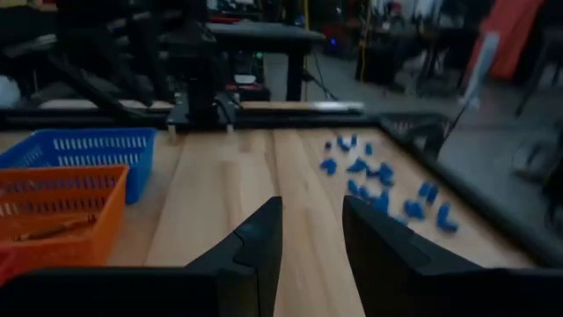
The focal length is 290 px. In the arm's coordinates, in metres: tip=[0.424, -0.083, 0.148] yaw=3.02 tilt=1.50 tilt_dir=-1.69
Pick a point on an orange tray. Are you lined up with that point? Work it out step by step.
Orange tray: at (54, 197)
Spot straight below the gripper: below the image
Gap right in the image: about -0.249 m
Gap up in the image: about 0.164 m
Image right, in the arm's axes = (cos(yaw), sin(yaw)) = (cos(3.02), sin(3.02)) = (-0.993, 0.121)
Image up, in the arm's axes = (-sin(yaw), cos(yaw)) = (-0.121, -0.993)
Move = gap right * image right + gap up * image up = -0.249 * (-0.993, 0.121) + 0.164 * (-0.121, -0.993) = (0.227, -0.193) m
Target = tip + move = (0.424, -0.083) + (0.227, -0.193) = (0.651, -0.276) m
Distance to move = sqrt(0.227^2 + (-0.193)^2) = 0.298 m
Lined up (within 0.02 m)? 0.298 >= 0.02, so no
